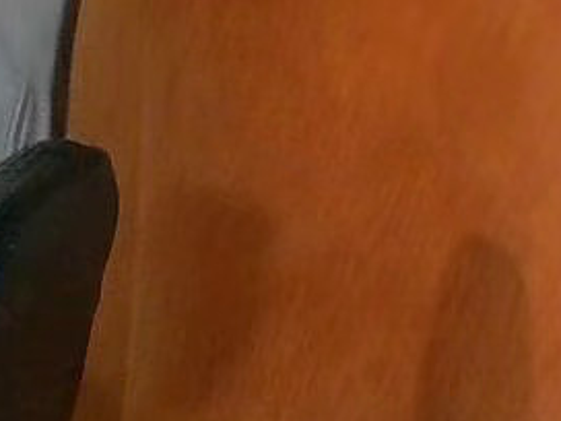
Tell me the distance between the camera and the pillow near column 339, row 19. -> 15.9 centimeters.
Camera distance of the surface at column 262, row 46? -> 15.8 centimeters.
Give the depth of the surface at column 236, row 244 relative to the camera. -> 14.3 centimeters.
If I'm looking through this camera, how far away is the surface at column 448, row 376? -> 13.2 centimeters.
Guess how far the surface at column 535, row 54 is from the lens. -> 17.2 centimeters.
